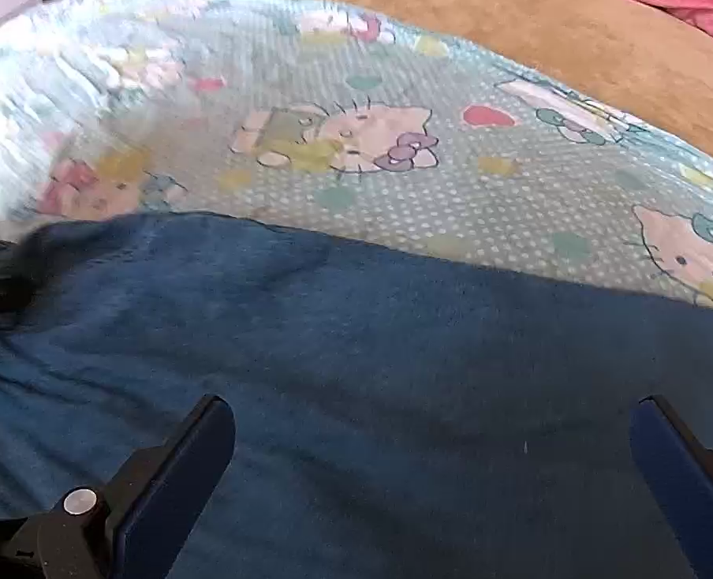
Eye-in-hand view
**Of the point at [576, 447] and the point at [385, 42], is the latter farther from the camera? True or false?**
True.

**How far does the camera sit from the point at [497, 132] (cm)?**
28.4

**Say which is more distant from the camera: the point at [25, 353] or the point at [658, 3].**
point at [658, 3]

**What's the spatial distance between the point at [25, 353] and the point at [576, 248] (cm)?**
27.1

**I need to know: is the point at [576, 248] over 60 cm from the camera? True or false?**
False.

